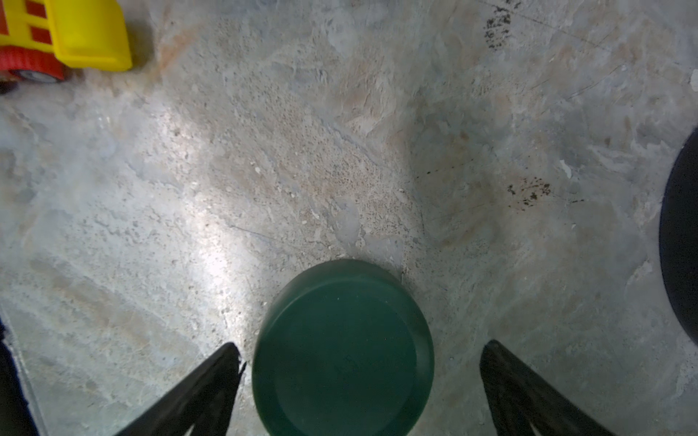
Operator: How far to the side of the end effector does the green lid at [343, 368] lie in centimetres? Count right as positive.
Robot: -0.6
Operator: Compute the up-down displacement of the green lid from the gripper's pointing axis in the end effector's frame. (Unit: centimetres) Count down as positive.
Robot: 1.3
